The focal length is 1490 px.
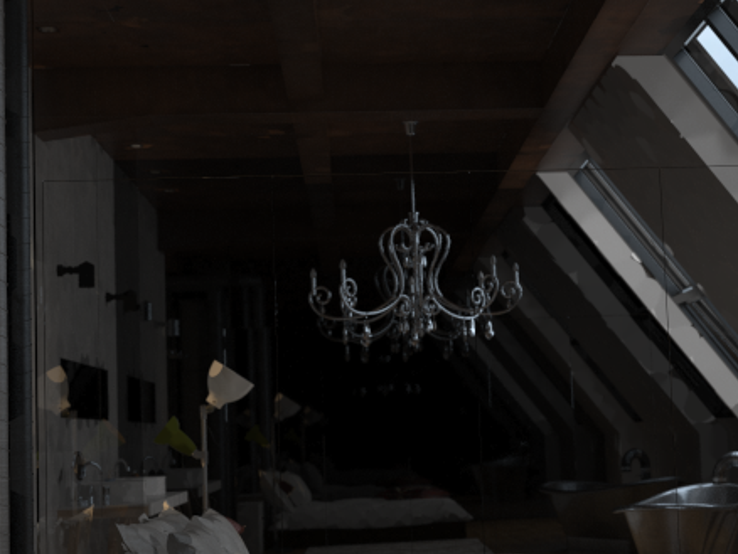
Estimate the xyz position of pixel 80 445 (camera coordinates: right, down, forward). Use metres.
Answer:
(-0.93, 0.55, 4.98)

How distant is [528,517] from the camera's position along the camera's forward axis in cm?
497

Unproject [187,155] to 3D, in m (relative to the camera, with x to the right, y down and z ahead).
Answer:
(-0.60, -0.40, 5.09)

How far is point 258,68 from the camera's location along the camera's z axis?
5.12 meters

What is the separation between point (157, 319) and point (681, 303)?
1760mm

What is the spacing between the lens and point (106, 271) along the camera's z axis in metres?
5.04

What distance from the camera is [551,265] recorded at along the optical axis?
5.06 m

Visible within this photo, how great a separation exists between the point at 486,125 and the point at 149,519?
5.64 feet

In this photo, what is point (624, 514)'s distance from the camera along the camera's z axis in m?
4.97

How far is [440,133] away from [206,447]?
1.31 m

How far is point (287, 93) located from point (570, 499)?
1.67m

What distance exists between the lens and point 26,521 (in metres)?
4.96

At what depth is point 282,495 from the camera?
497cm

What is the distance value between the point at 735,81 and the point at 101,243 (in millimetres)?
2228

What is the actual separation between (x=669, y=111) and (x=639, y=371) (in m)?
0.91

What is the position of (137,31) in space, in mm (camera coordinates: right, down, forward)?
(-768, -823, 5128)

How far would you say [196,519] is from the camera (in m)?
4.96

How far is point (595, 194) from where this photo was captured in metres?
5.09
